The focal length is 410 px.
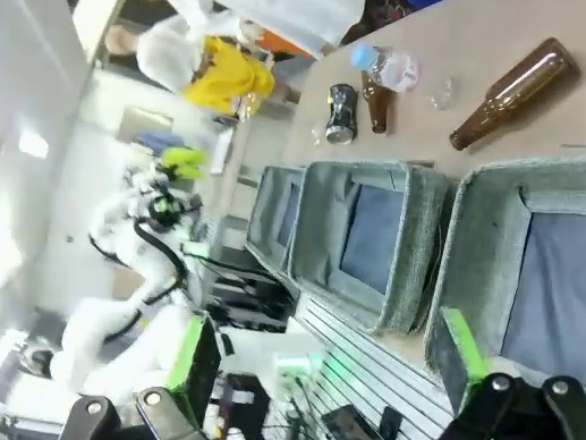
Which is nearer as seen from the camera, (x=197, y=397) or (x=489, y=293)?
(x=197, y=397)

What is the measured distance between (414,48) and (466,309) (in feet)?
1.65

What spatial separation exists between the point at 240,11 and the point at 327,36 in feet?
0.93

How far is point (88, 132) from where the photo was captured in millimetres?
5419

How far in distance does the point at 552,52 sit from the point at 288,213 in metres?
0.76

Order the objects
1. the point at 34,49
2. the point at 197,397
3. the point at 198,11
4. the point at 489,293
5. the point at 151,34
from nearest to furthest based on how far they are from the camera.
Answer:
1. the point at 197,397
2. the point at 489,293
3. the point at 198,11
4. the point at 151,34
5. the point at 34,49

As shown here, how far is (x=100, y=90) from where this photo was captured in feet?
17.88

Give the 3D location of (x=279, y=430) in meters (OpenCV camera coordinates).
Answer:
(-0.044, 0.590, 1.053)

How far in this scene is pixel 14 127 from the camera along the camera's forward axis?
3153 millimetres

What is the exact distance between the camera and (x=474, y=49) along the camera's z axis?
54.3 cm

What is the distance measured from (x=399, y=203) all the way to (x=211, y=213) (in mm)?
2082

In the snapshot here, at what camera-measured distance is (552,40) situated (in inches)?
14.16

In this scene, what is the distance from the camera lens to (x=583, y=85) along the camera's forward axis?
1.180ft

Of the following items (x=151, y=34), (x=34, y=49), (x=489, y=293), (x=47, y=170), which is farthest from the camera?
(x=47, y=170)

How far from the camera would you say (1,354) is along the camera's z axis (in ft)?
11.55

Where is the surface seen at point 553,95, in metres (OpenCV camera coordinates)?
(0.304, -0.146, 0.398)

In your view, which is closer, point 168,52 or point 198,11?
point 198,11

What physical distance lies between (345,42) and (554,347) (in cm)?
114.1

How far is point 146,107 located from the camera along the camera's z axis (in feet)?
18.65

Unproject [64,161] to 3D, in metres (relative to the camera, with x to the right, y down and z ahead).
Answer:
(-3.327, -0.830, 5.288)

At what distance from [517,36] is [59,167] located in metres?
6.02

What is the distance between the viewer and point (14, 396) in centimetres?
327.4

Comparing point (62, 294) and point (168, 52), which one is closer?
point (168, 52)
